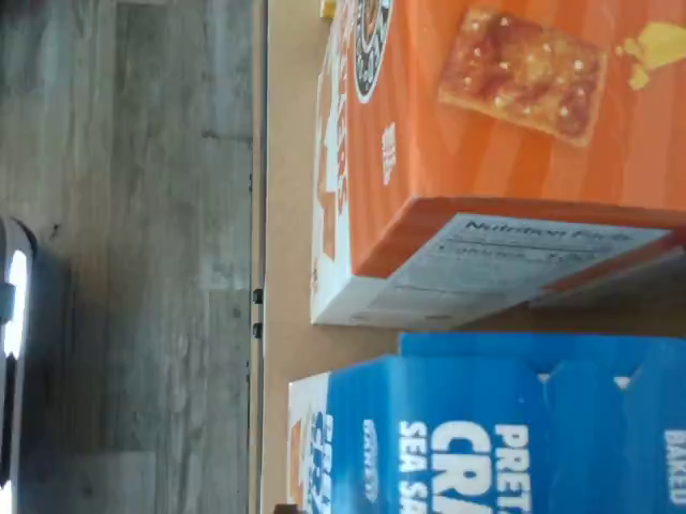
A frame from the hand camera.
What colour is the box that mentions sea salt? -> Blue
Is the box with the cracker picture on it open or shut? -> It appears to be shut.
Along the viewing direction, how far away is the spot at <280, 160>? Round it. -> about 0.35 metres
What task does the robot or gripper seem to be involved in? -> Handling or arranging snack boxes
